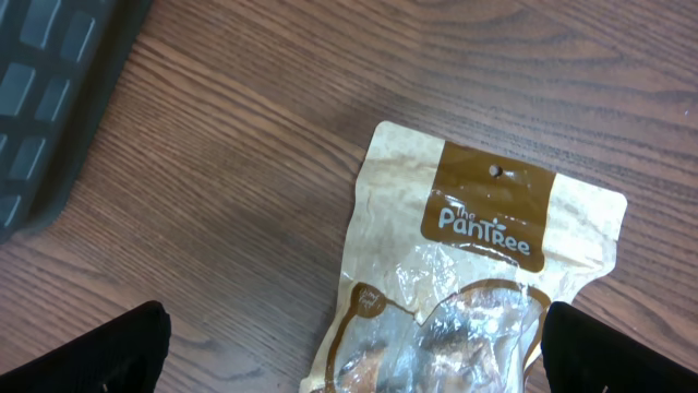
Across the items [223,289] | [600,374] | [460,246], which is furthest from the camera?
[223,289]

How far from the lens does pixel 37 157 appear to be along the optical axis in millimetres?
210

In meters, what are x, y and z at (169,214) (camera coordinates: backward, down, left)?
(-0.243, 0.011, 0.124)

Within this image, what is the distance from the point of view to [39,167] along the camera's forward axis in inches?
8.50

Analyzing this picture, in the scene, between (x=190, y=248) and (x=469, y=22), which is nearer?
(x=469, y=22)

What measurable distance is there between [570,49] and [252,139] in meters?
0.207

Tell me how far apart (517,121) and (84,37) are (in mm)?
256

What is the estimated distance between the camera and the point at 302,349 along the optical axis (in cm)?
23.6

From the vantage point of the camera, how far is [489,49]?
8.60 inches

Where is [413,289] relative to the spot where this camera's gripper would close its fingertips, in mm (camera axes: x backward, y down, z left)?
(-109, 19, -38)

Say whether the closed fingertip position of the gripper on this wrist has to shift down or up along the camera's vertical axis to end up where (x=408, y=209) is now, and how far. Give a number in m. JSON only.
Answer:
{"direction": "up", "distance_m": 0.027}

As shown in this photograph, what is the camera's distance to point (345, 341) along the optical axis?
21.5 centimetres

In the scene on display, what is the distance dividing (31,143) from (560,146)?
0.311 m

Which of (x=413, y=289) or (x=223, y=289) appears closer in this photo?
(x=413, y=289)

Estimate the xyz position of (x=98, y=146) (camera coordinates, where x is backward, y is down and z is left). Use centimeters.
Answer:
(-24.7, -3.6, 17.7)

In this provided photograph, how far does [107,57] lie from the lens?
22.3 cm

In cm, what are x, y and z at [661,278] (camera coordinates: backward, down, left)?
(-21.2, 4.9, -18.8)

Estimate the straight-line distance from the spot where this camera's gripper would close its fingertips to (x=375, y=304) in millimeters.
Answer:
123

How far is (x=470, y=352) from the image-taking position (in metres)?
0.202

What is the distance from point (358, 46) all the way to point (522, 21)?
0.102 m

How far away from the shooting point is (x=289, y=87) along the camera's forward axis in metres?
0.232

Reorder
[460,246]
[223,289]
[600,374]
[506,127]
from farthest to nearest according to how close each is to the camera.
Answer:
1. [223,289]
2. [506,127]
3. [460,246]
4. [600,374]

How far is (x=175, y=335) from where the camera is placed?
9.3 centimetres

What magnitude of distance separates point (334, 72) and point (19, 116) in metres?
0.173

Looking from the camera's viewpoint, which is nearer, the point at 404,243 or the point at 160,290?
the point at 404,243

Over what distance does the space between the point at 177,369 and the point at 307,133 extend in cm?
18.8

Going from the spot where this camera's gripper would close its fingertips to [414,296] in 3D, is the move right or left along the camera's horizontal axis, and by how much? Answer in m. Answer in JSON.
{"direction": "right", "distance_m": 0.038}
